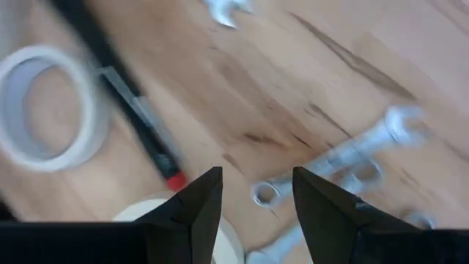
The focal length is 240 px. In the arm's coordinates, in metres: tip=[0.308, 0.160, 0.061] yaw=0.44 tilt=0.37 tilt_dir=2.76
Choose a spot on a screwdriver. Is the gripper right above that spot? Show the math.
Screwdriver: pixel (139, 116)
Spot straight below the gripper: (272, 150)
Error right in the image ≈ -0.102 m
Error up in the image ≈ 0.024 m
Image right, in the arm's axes = (cos(yaw), sin(yaw)) = (cos(0.44), sin(0.44)) = (0.905, 0.426)
Image up, in the arm's axes = (-sin(yaw), cos(yaw)) = (-0.426, 0.905)
Move = error right × image right + error up × image up = -0.102 × (0.905, 0.426) + 0.024 × (-0.426, 0.905) = (-0.103, -0.022) m
New position = tip + move = (0.308, 0.160) + (-0.103, -0.022) = (0.205, 0.138) m
Distance to move = √((-0.103)² + (-0.022)²) = 0.105 m
Lined up (within 0.02 m)? 0.105 ≥ 0.02, so no
